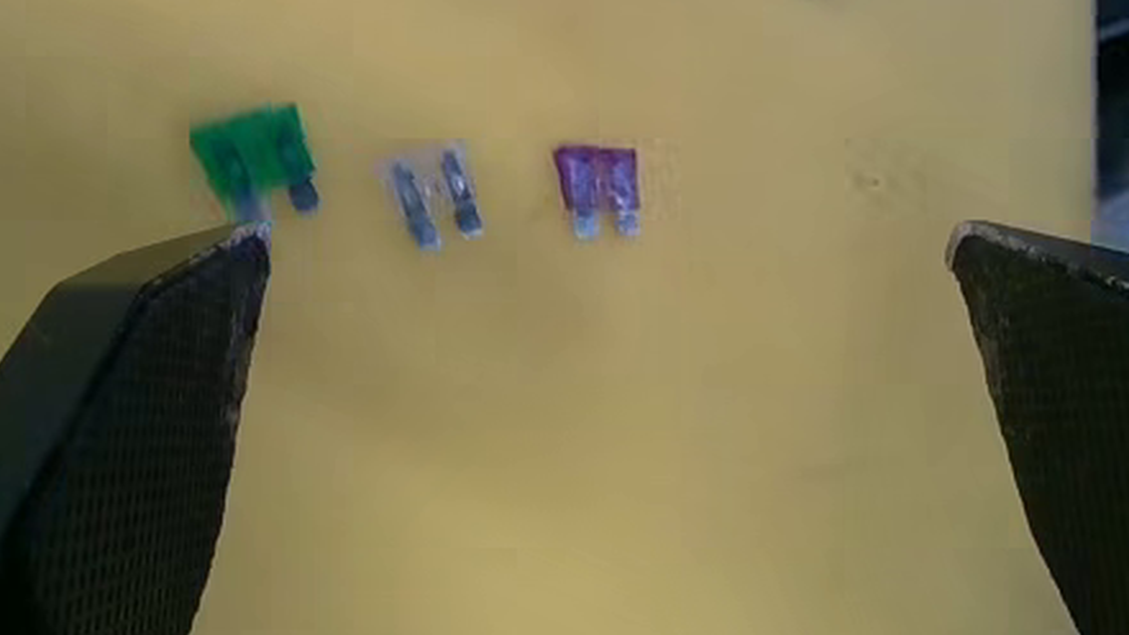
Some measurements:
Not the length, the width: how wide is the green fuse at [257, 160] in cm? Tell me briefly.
Maybe 1.7 centimetres.
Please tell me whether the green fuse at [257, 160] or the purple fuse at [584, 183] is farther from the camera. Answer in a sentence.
The purple fuse is further away.
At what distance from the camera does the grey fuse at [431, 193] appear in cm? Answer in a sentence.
It's about 18.5 centimetres away.
